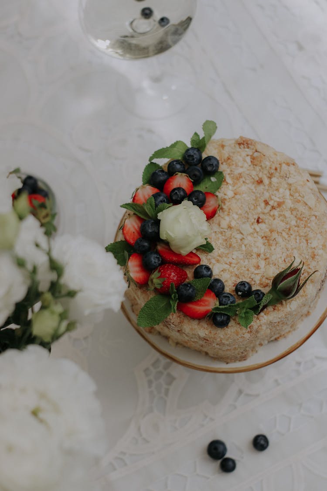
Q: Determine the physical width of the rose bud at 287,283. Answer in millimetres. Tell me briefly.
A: About 23 mm.
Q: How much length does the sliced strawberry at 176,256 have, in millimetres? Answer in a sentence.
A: It's 38 mm long.
